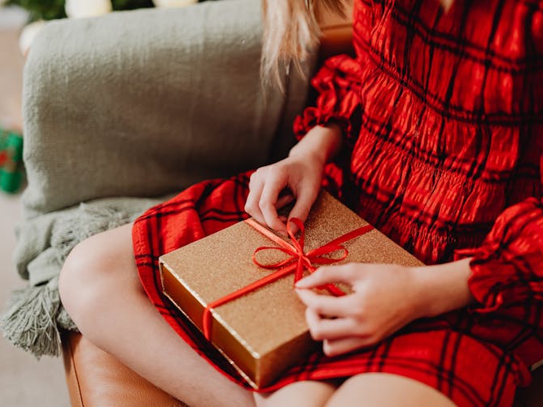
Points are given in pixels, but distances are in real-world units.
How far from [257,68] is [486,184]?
409 mm

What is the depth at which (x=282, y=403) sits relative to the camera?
53 cm

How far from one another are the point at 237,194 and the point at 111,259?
0.18m

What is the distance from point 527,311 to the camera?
0.57 m

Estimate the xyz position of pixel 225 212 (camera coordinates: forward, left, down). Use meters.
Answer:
(0.72, 0.06, 0.01)

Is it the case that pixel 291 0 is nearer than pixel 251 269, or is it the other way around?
pixel 251 269

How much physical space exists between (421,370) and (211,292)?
211mm

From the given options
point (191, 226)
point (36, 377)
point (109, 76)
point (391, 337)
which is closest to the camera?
point (391, 337)

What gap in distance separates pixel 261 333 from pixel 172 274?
0.41 feet

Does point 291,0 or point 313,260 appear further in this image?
point 291,0

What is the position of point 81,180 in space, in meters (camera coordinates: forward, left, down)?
(0.88, 0.30, -0.04)

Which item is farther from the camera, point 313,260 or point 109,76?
point 109,76

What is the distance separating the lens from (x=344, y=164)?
2.64ft

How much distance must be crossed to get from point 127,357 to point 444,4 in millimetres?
518

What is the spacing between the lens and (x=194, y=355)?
635mm

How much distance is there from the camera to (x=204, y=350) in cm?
62

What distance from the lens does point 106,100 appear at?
839mm

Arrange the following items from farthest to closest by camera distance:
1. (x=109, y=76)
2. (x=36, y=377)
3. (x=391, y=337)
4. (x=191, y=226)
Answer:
1. (x=36, y=377)
2. (x=109, y=76)
3. (x=191, y=226)
4. (x=391, y=337)

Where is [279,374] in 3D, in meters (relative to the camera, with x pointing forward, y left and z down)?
(0.54, -0.01, 0.16)

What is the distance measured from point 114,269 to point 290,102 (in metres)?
0.40

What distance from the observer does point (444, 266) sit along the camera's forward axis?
0.57 m

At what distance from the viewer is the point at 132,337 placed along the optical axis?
0.65 m

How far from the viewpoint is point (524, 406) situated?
25.3 inches
